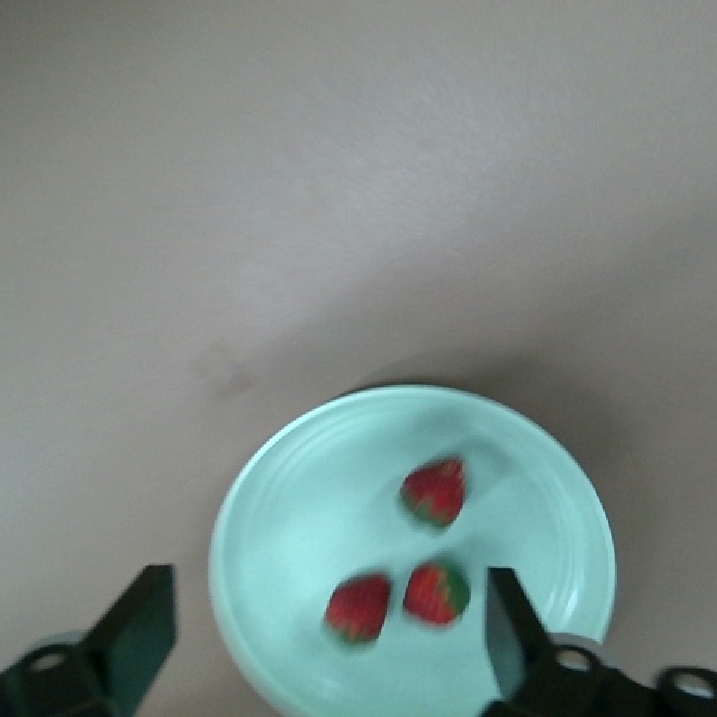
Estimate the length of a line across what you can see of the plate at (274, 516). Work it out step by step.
Real size ≈ 19.6 cm
Opposite edges: (209, 551), (614, 551)
Size in pixels = 614 - 209 = 405 px
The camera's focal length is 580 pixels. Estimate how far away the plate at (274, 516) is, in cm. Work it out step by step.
Depth = focal length * real size / size in pixels = 580 * 19.6 / 405 = 28.1 cm
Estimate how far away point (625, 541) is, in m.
0.30
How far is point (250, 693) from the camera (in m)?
0.33
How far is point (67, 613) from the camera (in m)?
0.32
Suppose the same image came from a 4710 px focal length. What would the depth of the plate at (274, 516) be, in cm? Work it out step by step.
Depth = focal length * real size / size in pixels = 4710 * 19.6 / 405 = 227.9 cm
